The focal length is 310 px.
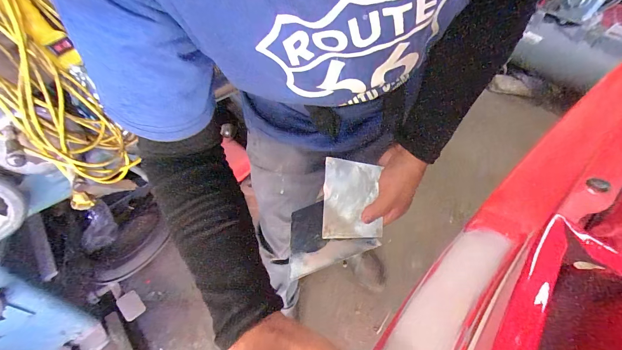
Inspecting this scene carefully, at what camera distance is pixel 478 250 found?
0.281 metres

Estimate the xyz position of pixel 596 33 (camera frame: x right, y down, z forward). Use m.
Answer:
(1.412, -0.699, 1.520)

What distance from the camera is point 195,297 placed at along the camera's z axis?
1.079 metres

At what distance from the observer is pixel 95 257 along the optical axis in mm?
1110

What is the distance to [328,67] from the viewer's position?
0.920ft

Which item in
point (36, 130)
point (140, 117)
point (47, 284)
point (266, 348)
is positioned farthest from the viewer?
point (47, 284)

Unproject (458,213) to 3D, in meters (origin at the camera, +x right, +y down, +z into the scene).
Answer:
(0.609, 0.159, 1.264)

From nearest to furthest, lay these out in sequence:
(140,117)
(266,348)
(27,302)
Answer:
(266,348) → (140,117) → (27,302)

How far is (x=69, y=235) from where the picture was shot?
1028 mm

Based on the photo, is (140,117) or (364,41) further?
(140,117)

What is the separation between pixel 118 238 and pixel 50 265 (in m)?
0.218

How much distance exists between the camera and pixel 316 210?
481mm

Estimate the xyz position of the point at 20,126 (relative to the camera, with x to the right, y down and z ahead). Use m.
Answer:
(-0.375, -0.062, 0.396)

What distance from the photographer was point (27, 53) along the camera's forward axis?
1.326ft

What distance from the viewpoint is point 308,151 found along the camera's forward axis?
57.6 cm

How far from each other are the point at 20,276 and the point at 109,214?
44.2cm

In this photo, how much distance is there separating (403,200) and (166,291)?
1.049m

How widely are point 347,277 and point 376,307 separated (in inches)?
5.51

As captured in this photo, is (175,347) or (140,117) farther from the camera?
(175,347)

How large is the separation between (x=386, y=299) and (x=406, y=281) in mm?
107

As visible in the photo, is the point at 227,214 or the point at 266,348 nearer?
the point at 266,348

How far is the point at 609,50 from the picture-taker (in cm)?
149.2

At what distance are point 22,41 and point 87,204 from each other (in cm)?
24.6
